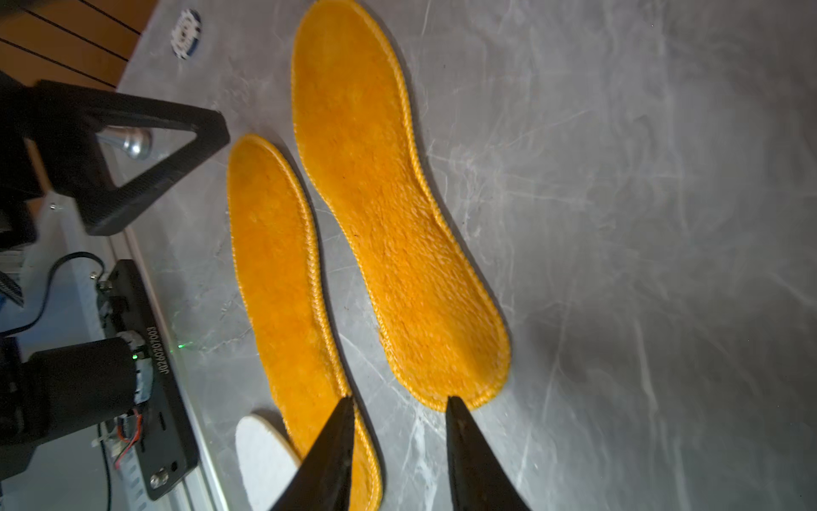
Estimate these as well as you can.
Question: Looking at this frame, how far are the fingertips from the fuzzy orange insole at (276, 258)? (Unit: mm) Just the number.
Answer: 134

